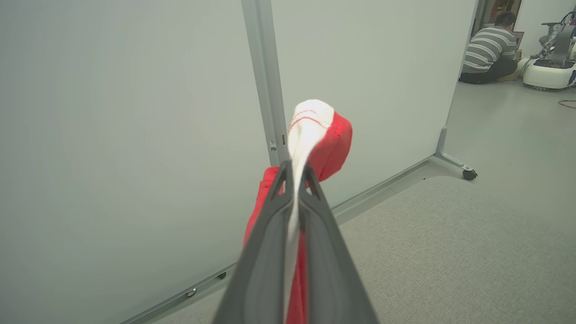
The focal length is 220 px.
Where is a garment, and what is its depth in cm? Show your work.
Location: (492, 42)
Opposite edges: (489, 27), (489, 69)
Size in the image = 69 − 27 = 42 px
True size ≈ 36.1 cm
Distance from the camera = focal length × true size ÷ size in the image = 220 × 36.1 ÷ 42 = 189.1 cm
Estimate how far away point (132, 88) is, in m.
0.348
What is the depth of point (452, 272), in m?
0.402
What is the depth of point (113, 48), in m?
0.317
